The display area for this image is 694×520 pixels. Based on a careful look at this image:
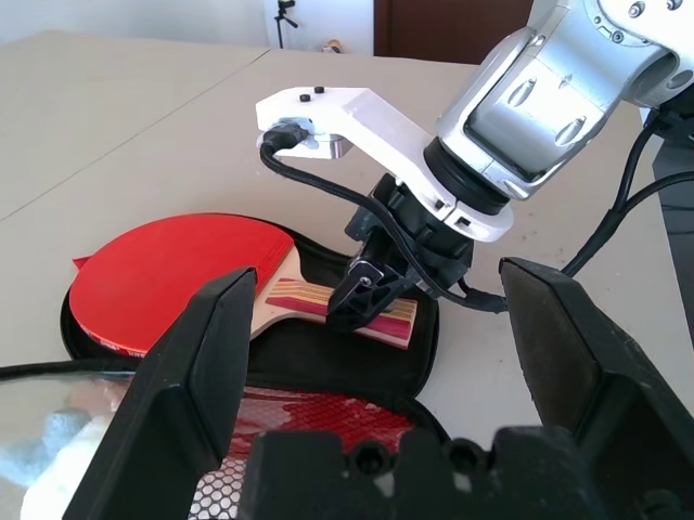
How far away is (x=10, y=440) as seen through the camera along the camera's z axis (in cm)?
23.5

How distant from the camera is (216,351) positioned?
0.301 ft

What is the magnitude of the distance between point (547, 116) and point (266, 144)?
0.407 feet

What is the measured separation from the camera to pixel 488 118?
188 mm

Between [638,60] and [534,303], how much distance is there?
0.133 metres

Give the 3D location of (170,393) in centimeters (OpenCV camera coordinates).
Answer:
(-3.2, 2.4, 7.6)

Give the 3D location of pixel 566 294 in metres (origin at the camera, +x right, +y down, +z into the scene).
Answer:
(0.050, 0.008, 0.096)

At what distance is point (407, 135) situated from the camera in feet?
0.717

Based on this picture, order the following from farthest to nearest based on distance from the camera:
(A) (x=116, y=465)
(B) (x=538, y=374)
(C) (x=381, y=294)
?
1. (C) (x=381, y=294)
2. (B) (x=538, y=374)
3. (A) (x=116, y=465)

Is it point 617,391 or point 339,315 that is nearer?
point 617,391

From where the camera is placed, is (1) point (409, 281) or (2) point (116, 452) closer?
(2) point (116, 452)

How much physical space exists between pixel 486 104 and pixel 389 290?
4.29 inches

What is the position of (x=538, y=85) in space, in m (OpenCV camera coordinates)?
(0.080, -0.073, 0.177)

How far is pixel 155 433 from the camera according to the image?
0.073 metres

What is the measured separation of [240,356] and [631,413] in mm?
83

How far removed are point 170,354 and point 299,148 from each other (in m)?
0.158

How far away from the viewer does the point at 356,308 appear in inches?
10.11

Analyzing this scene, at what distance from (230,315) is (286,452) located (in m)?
0.048

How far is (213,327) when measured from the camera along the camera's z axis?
3.62 inches

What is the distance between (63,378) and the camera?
265mm

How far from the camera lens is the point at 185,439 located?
3.19 inches

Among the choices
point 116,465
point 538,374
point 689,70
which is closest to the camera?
point 116,465

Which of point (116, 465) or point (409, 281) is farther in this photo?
point (409, 281)
